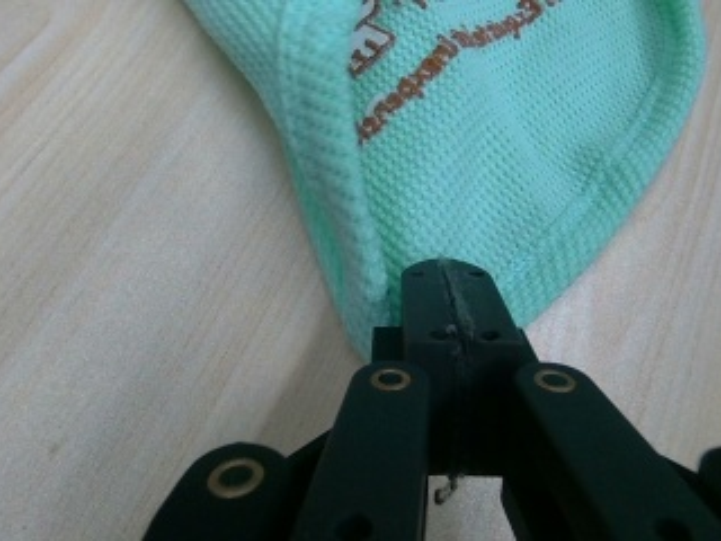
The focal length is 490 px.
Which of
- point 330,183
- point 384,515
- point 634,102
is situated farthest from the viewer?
point 634,102

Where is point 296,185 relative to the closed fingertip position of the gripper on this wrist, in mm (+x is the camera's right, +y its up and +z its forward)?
(-33, 27, 0)

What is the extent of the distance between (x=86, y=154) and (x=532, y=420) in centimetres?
11.4

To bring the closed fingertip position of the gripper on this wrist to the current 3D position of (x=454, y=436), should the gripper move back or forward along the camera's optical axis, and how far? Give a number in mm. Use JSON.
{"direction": "back", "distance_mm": 36}

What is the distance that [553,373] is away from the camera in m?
0.070

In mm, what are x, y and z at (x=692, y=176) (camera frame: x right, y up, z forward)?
(100, 28, 139)

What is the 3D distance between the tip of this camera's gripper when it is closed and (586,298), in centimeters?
4.1

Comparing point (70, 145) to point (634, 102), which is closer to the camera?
point (70, 145)

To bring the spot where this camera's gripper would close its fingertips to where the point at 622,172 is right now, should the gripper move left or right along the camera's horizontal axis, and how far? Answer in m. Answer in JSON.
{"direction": "right", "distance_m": 0.050}

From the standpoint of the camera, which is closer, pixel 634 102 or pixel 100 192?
pixel 100 192

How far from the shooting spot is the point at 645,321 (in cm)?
12.2

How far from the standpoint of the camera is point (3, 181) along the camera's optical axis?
0.115m

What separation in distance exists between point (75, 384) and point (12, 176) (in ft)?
0.164

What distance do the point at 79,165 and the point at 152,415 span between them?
60mm

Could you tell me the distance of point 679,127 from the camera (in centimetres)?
14.0

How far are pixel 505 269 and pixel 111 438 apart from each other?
0.288 feet

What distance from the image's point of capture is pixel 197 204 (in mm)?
119

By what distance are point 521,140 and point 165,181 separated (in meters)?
0.086

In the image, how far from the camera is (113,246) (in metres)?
0.113

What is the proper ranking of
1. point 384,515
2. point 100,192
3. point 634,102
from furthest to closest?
point 634,102, point 100,192, point 384,515

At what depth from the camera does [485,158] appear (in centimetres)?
11.0

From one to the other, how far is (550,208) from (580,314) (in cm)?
2.9

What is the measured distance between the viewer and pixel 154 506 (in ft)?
0.325

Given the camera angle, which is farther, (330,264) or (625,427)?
(330,264)

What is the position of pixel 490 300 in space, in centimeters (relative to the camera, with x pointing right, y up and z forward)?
(2.3, -0.5, 8.5)

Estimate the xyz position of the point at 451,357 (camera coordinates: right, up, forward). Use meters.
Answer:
(0.014, -0.013, 0.075)

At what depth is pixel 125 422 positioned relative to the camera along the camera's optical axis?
0.337 feet
